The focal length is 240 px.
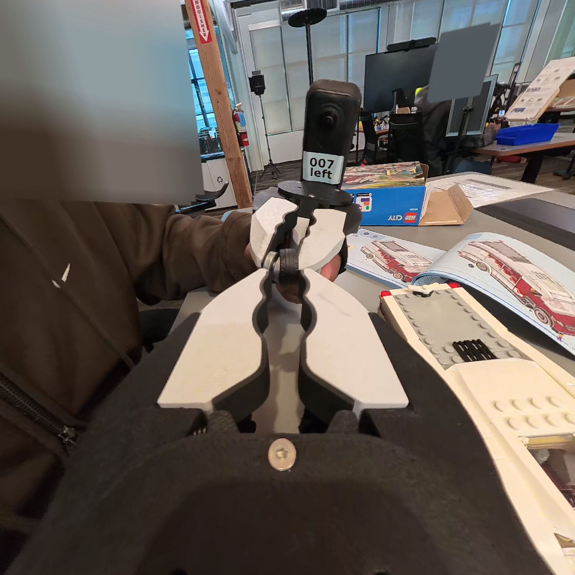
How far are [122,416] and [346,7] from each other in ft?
22.672

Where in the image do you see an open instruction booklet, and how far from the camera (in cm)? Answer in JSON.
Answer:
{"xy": [467, 264], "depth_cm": 27.0}

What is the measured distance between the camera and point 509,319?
9.97 inches

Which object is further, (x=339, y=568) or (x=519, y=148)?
(x=519, y=148)

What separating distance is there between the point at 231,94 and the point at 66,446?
5.959 metres

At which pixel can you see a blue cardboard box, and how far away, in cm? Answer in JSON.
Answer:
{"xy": [391, 202], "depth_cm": 45.8}

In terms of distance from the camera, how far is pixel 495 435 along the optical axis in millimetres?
106

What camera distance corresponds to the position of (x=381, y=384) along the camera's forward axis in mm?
68

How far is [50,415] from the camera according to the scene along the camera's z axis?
0.604ft

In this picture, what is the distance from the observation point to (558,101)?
134.32 inches

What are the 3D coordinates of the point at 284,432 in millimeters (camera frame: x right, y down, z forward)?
(-2, 116, 193)

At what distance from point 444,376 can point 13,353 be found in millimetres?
284

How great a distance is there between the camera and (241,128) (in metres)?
2.615

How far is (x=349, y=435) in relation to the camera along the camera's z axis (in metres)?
0.053

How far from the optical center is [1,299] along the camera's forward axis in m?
0.172

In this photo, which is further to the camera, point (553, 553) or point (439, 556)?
point (553, 553)

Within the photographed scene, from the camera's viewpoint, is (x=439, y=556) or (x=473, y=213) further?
(x=473, y=213)

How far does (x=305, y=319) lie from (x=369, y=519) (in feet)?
0.228

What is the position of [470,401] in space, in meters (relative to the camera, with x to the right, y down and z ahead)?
(0.091, 0.057, 0.119)
